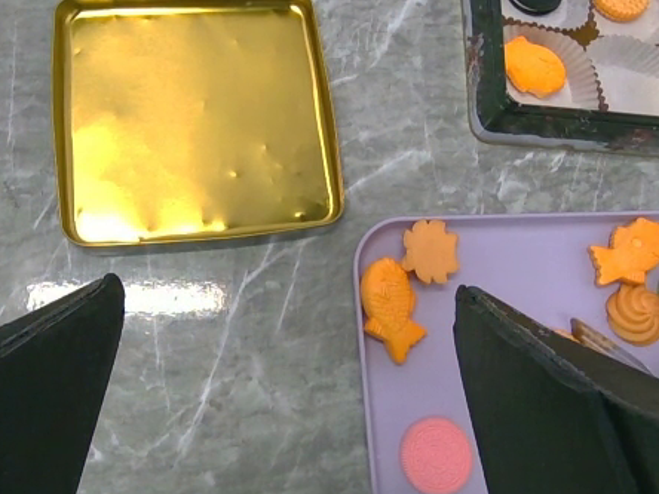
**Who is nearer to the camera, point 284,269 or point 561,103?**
point 284,269

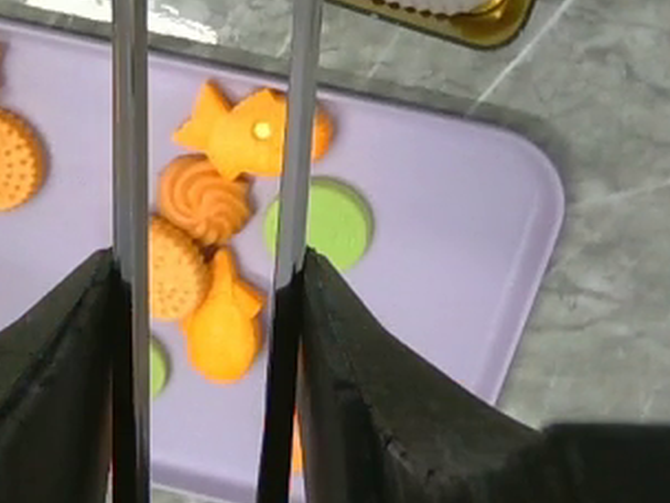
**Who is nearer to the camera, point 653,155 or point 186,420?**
point 653,155

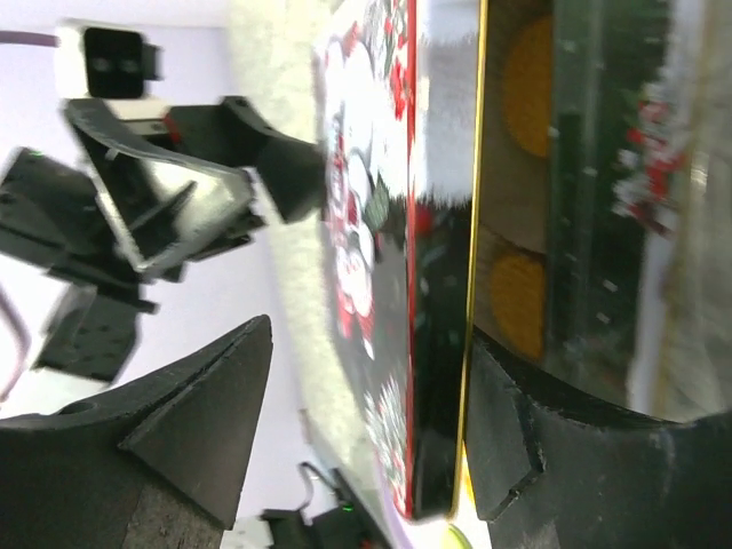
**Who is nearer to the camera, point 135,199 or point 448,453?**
point 448,453

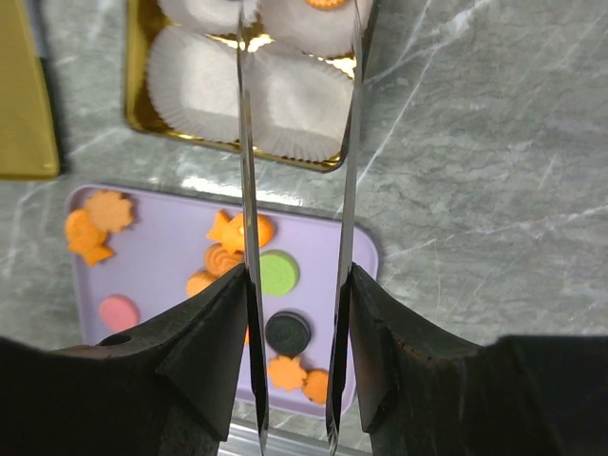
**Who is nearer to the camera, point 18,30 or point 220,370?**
point 220,370

